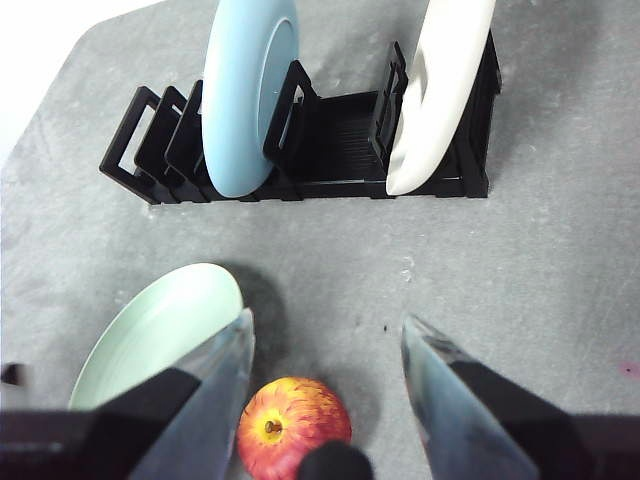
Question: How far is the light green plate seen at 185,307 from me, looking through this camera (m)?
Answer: 0.452 metres

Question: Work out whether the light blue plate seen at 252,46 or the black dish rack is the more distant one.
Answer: The black dish rack

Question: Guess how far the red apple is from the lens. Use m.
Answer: 0.288 metres

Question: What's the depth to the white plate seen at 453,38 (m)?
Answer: 0.230 metres

